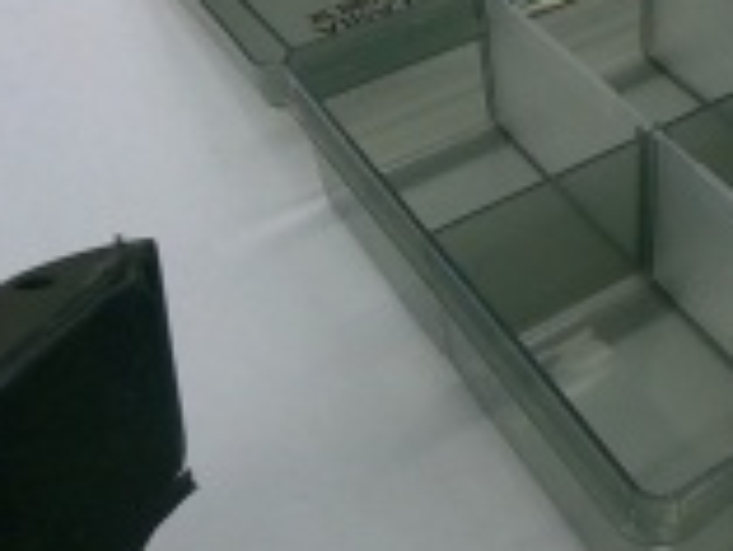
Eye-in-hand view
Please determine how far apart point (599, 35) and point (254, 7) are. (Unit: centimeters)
Straight line: 10.4 centimeters.
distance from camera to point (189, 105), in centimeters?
Looks like 28.1 centimeters.
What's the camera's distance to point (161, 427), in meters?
0.091 meters or so.
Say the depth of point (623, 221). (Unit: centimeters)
That's 19.9 centimeters.
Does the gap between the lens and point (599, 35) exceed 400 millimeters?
no
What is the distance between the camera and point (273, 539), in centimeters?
Roughly 19.2 centimeters.
